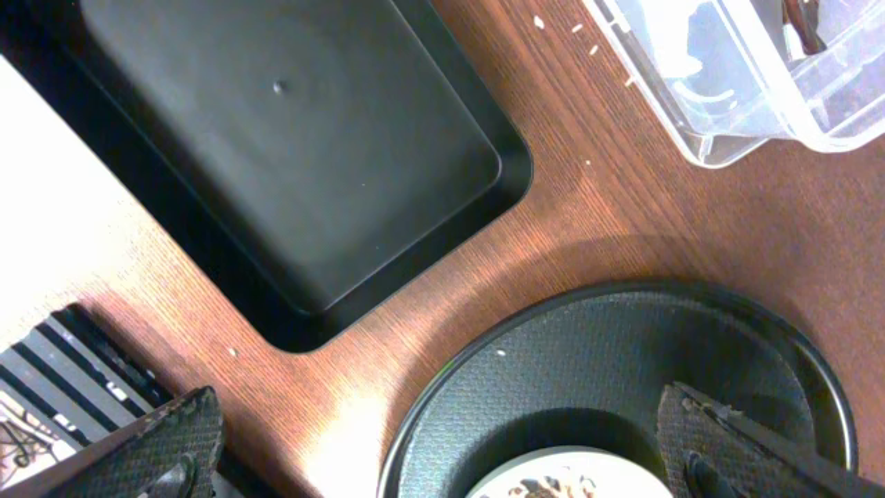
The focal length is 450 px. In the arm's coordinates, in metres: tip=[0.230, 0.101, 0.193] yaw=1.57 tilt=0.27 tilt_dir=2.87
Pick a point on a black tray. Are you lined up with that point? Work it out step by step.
Black tray: pixel (293, 119)
Where the gripper would land: (419, 240)
Error right in the picture ≈ -0.078 m
Error up in the picture ≈ 0.076 m
Picture right, in the arm's axes = (cos(yaw), sin(yaw)) = (cos(1.57), sin(1.57)) = (0.001, 1.000)
Picture up, in the arm's axes = (-sin(yaw), cos(yaw)) = (-1.000, 0.001)
Move = error right × picture right + error up × picture up = -0.078 × (0.001, 1.000) + 0.076 × (-1.000, 0.001) = (-0.076, -0.078) m
Goal = tip + move = (0.230, 0.101) + (-0.076, -0.078) = (0.154, 0.023) m
Length of the move = √((-0.076)² + (-0.078)²) = 0.109 m
Lined up (within 0.02 m)? 0.109 ≥ 0.02, so no
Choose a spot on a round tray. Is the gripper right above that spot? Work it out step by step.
Round tray: pixel (555, 382)
Where the gripper would land: (419, 240)
Error right in the picture ≈ 0.099 m
Error up in the picture ≈ -0.105 m
Picture right, in the arm's axes = (cos(yaw), sin(yaw)) = (cos(1.57), sin(1.57)) = (0.001, 1.000)
Picture up, in the arm's axes = (-sin(yaw), cos(yaw)) = (-1.000, 0.001)
Move = error right × picture right + error up × picture up = 0.099 × (0.001, 1.000) + (-0.105) × (-1.000, 0.001) = (0.105, 0.099) m
Goal = tip + move = (0.230, 0.101) + (0.105, 0.099) = (0.335, 0.200) m
Length of the move = √(0.105² + 0.099²) = 0.144 m
Lined up (within 0.02 m)? 0.144 ≥ 0.02, so no
